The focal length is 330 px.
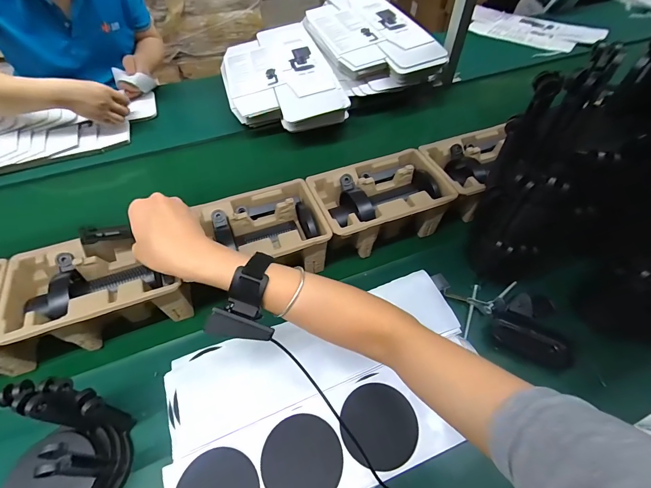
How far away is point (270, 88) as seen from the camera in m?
0.834

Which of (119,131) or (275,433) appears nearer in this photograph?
(275,433)

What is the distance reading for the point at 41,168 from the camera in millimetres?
775

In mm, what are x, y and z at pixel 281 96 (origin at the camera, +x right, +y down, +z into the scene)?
(-108, -362, 813)

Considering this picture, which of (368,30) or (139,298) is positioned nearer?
(139,298)

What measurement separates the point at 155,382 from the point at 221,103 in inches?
29.11

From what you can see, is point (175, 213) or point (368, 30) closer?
point (175, 213)

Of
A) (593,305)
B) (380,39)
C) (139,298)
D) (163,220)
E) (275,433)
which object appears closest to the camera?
(163,220)

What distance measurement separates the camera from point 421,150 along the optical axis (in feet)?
2.070

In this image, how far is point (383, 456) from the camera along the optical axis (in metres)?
0.394

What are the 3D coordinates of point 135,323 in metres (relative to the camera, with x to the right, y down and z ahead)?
(-0.307, 0.129, 0.536)

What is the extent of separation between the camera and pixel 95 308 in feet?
1.415

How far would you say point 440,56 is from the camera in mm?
865

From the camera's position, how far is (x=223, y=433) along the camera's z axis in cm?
42.2

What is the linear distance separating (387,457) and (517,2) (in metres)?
1.753

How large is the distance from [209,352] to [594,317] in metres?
0.584

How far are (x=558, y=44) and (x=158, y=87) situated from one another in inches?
50.93

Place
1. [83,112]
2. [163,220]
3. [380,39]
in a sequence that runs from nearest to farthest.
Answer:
[163,220] < [83,112] < [380,39]

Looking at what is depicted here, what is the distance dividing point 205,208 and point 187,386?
0.870 ft

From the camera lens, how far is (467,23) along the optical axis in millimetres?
853

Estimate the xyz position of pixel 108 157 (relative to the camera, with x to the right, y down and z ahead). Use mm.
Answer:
(-525, -209, 802)

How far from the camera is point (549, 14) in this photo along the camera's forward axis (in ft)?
4.375

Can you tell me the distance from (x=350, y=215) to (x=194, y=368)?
0.315 metres
